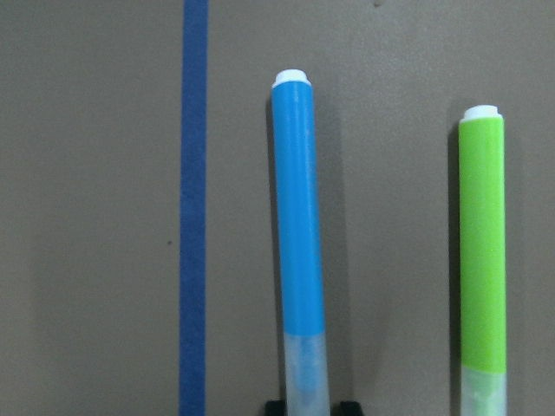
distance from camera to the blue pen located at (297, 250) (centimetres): 14
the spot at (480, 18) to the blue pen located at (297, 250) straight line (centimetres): 12
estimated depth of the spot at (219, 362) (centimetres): 15
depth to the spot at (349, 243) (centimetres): 16
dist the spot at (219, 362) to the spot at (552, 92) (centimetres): 17
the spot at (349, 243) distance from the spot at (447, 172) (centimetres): 5
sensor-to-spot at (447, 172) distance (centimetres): 16
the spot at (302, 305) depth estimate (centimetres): 14
